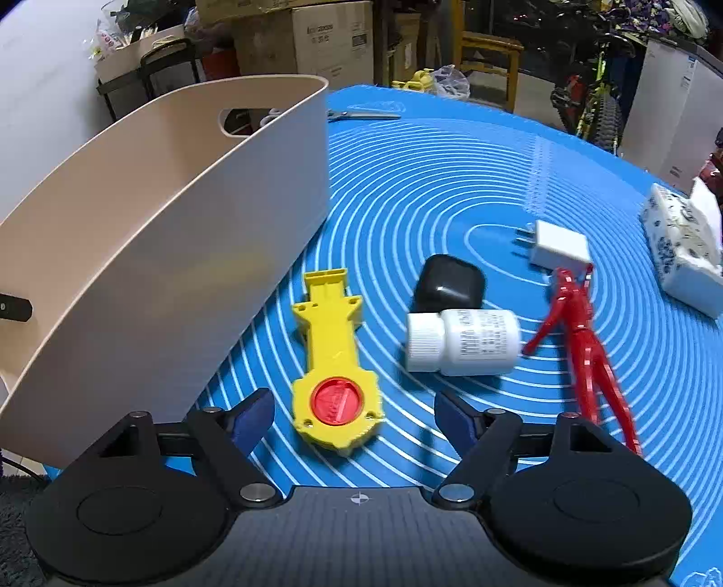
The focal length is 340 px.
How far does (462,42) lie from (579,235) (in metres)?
1.80

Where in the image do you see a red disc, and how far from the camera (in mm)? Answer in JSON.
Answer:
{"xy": [336, 401], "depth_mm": 165}

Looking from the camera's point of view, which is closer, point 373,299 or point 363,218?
point 373,299

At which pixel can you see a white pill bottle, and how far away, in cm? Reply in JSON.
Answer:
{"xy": [461, 341], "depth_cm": 17.0}

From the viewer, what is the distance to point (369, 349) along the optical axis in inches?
8.23

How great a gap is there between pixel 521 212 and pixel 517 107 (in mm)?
1961

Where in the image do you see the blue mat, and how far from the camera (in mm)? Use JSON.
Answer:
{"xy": [452, 181], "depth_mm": 312}

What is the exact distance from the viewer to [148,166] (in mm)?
264

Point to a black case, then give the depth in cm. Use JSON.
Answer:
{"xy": [450, 282], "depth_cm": 20.8}

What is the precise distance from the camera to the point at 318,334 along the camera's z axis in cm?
18.9

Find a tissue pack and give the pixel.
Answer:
(683,253)

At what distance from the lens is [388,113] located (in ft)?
1.39

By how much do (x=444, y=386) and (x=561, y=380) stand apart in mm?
80

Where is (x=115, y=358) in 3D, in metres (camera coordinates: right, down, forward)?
(-0.099, 0.016, 0.110)

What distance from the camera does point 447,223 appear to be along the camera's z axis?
0.27 meters

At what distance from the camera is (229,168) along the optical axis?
0.437 feet

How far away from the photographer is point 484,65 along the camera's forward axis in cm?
151.3

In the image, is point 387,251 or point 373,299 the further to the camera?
point 387,251

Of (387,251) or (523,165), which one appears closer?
(387,251)

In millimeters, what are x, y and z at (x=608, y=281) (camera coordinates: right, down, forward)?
(215, -31, 233)

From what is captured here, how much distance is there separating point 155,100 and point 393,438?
14.05 inches

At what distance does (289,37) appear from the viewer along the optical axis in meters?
0.64

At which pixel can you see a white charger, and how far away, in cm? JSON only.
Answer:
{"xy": [558, 244], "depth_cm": 22.6}
